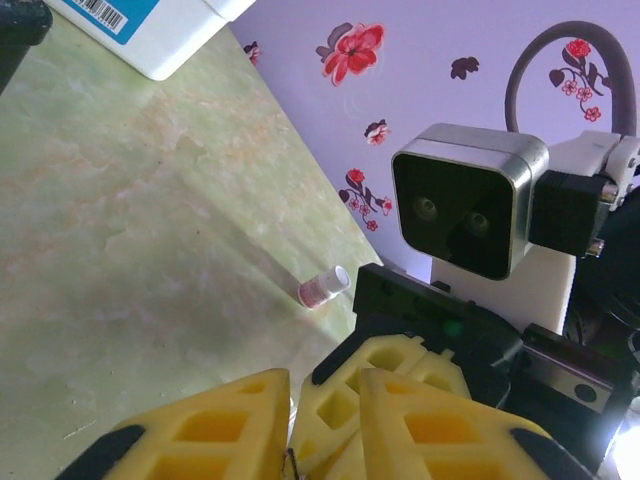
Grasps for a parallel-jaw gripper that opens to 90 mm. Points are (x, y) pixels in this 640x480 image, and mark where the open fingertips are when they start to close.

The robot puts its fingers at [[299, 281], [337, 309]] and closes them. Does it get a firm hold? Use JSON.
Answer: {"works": true}

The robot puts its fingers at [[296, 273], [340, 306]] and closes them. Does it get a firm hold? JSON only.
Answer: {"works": true}

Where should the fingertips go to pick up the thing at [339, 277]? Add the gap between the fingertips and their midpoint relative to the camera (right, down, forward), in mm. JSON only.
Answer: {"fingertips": [[307, 268], [331, 310]], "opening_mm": 49, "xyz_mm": [-1, 51, 407]}

